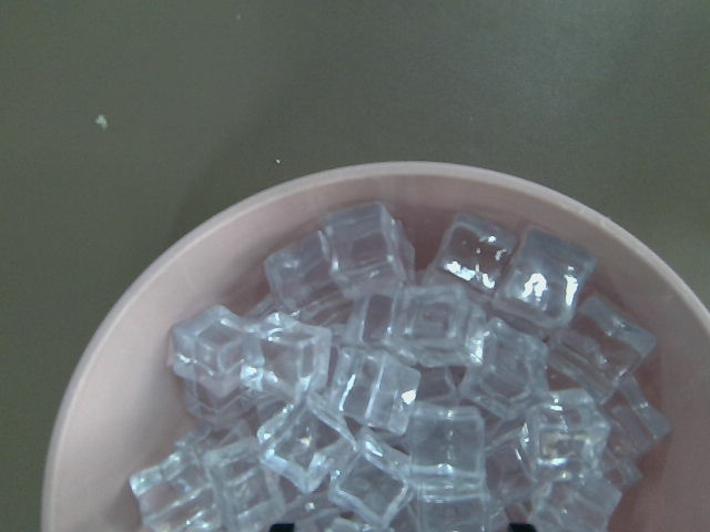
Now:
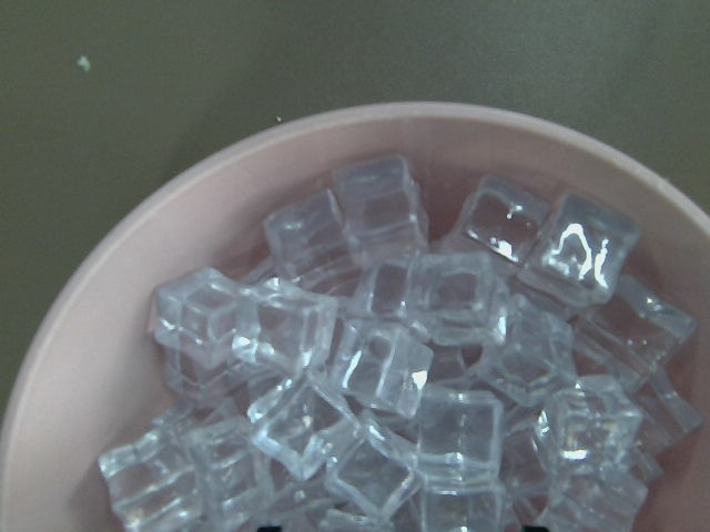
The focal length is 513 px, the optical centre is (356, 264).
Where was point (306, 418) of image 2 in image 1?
[305, 438]
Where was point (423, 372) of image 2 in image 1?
[412, 392]
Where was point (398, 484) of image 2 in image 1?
[396, 494]
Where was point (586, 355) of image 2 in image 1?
[561, 371]
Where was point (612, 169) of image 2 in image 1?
[561, 209]
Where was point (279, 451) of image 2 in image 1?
[286, 467]
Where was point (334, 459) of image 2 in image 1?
[337, 472]
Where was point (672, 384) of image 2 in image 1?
[644, 394]
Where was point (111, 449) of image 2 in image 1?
[140, 470]
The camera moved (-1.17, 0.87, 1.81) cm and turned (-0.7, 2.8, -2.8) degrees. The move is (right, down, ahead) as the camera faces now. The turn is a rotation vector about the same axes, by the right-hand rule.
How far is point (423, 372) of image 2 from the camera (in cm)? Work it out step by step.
In image 1: (412, 392)
Lens distortion: small
With the camera's turn undone = (412, 392) rotated by (0.7, -2.8, 2.8) degrees = (381, 387)
Shift in x = 381 − 423 = -42 px
Pixels from centre = 381 − 356 = 25 px
Depth = (focal length × move right − pixels from centre × move ahead) / shift = (513 × (-1.17) − 25 × 1.81) / (-42) = (-600.21 − 45.25) / (-42) = -645.46 / (-42) = 15.4 cm
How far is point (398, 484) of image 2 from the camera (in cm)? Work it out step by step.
In image 1: (396, 494)
Lens distortion: small
With the camera's turn undone = (396, 494) rotated by (0.7, -2.8, 2.8) degrees = (360, 487)
Shift in x = 360 − 398 = -38 px
Pixels from centre = 360 − 356 = 4 px
Depth = (focal length × move right − pixels from centre × move ahead) / shift = (513 × (-1.17) − 4 × 1.81) / (-38) = (-600.21 − 7.24) / (-38) = -607.45 / (-38) = 16.0 cm
